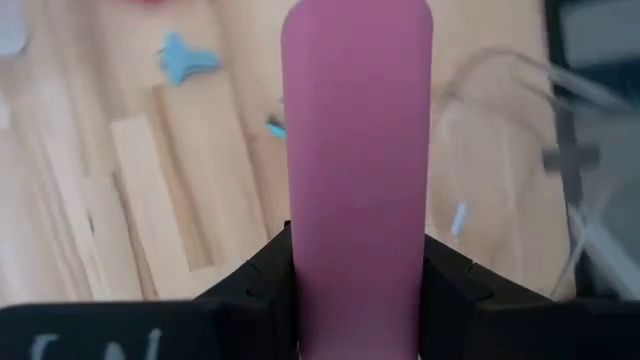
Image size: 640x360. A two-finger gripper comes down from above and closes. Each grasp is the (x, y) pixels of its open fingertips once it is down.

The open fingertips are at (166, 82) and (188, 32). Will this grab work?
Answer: Yes

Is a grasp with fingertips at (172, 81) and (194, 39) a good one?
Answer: Yes

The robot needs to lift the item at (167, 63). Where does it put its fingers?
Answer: [[178, 102], [204, 24]]

